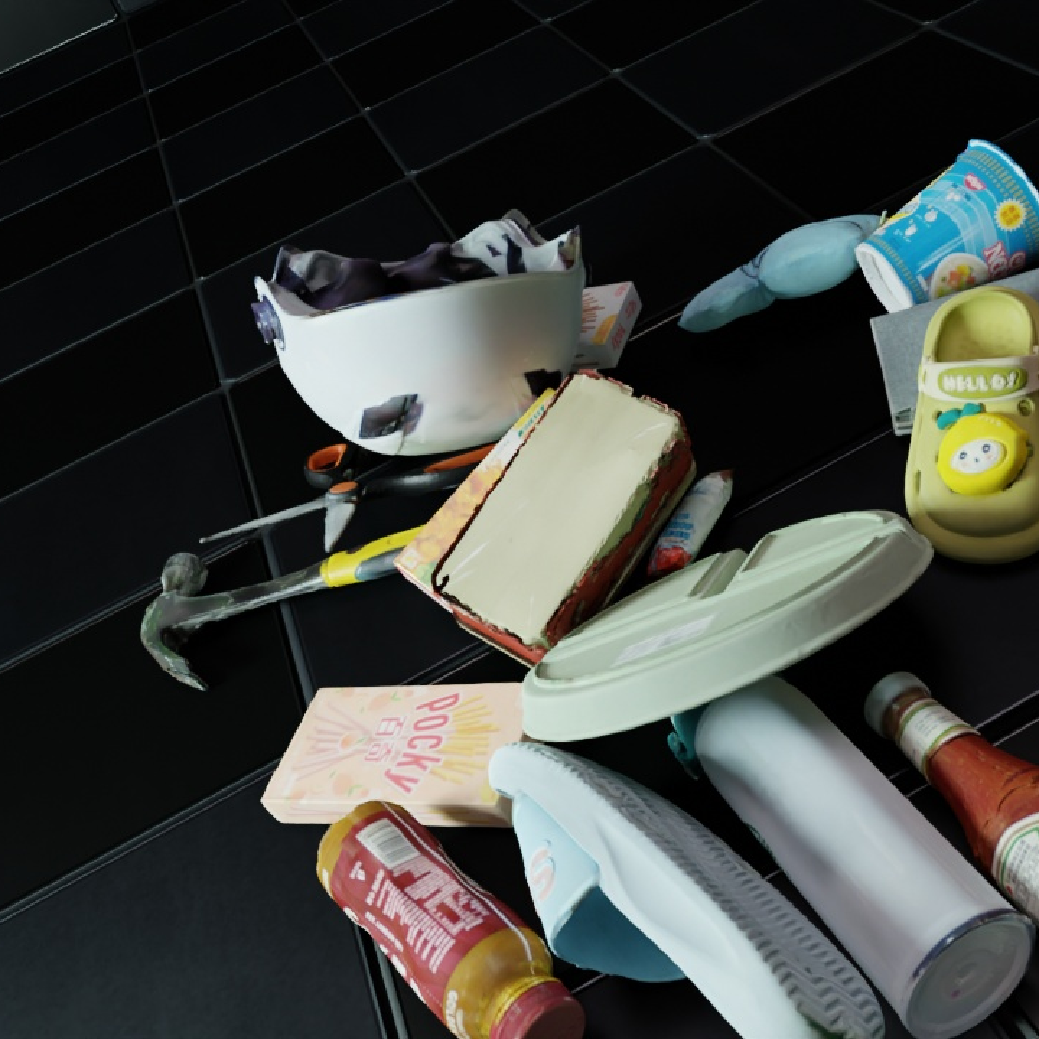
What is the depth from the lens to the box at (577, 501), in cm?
78.7
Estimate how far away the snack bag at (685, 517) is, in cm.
82.2
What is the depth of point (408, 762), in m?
0.749
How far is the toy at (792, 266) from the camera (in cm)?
97.5
